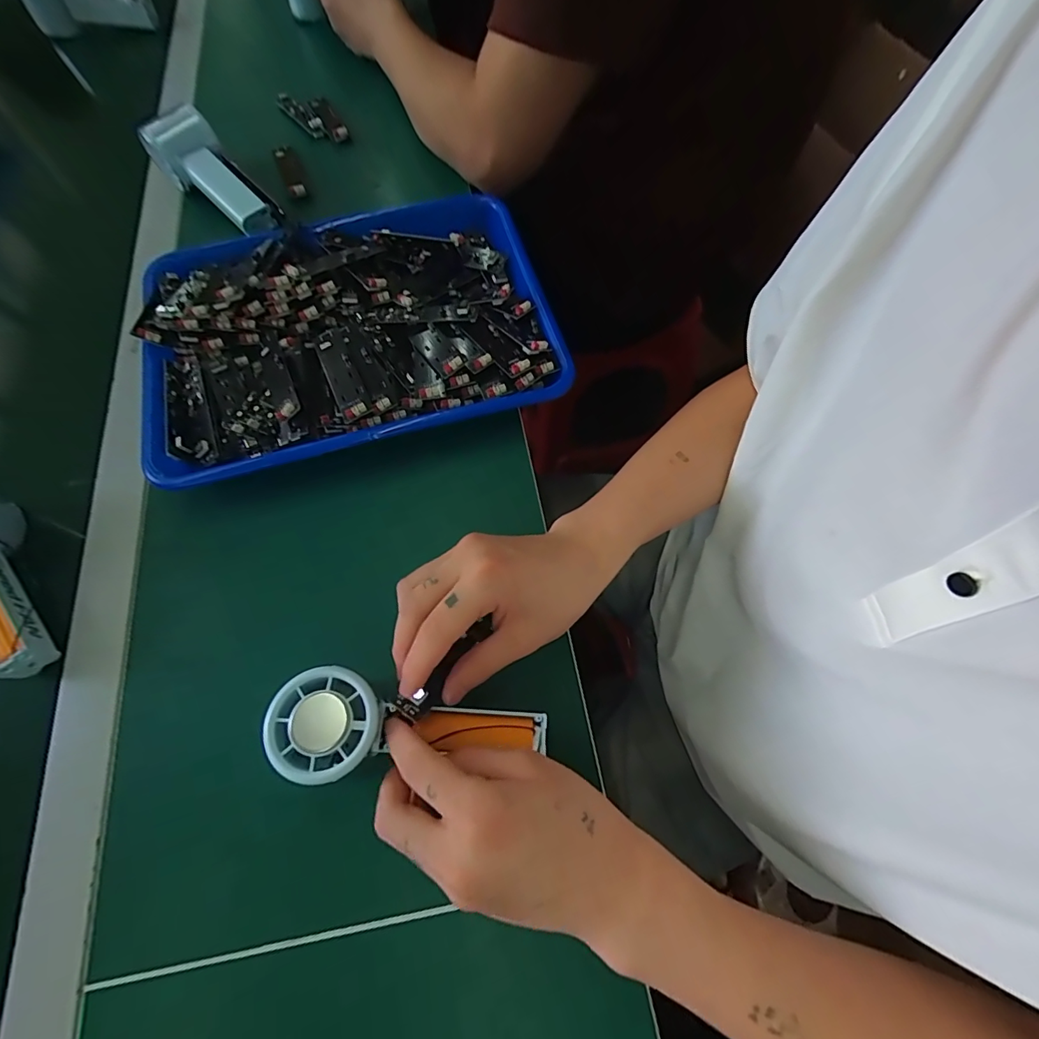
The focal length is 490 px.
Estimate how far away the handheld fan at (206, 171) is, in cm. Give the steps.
Endpoints: (159, 116), (258, 233)
Real span ≈ 15.4 cm
Span in the image = sqrt((258 - 159)^2 + (233 - 116)^2) = 153 px
Distance = focal length * real span / span in the image = 490 * 15.4 / 153 = 49.3 cm
